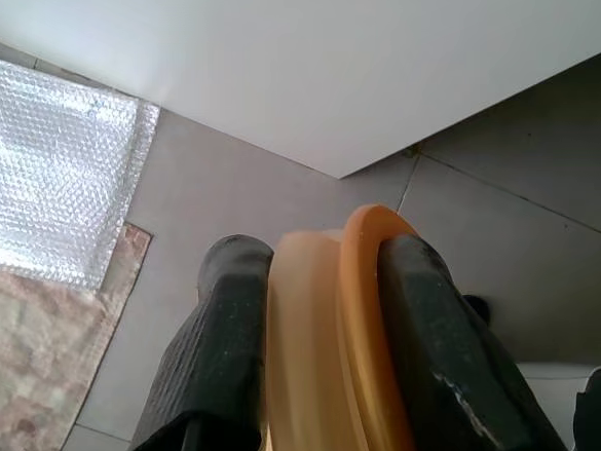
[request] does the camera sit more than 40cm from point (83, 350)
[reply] Yes
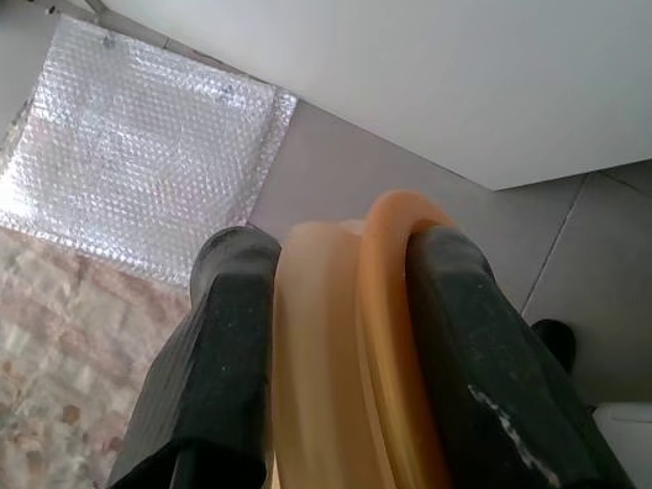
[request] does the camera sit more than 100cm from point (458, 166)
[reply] No
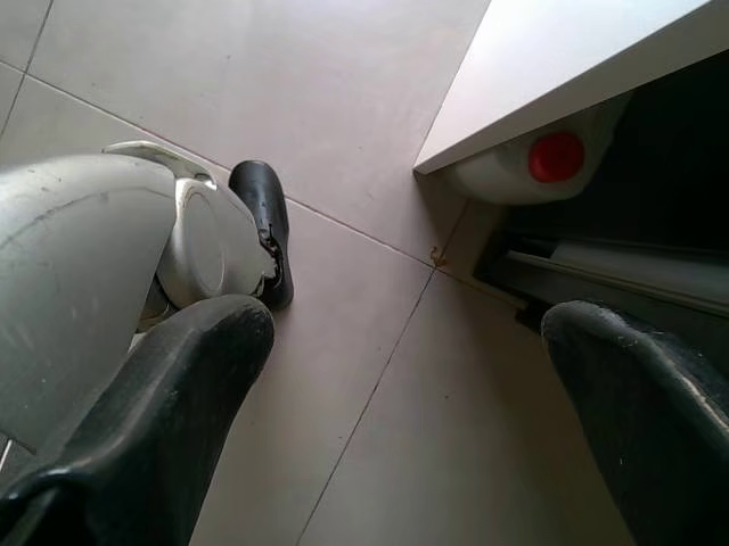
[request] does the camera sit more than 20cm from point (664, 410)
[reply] No
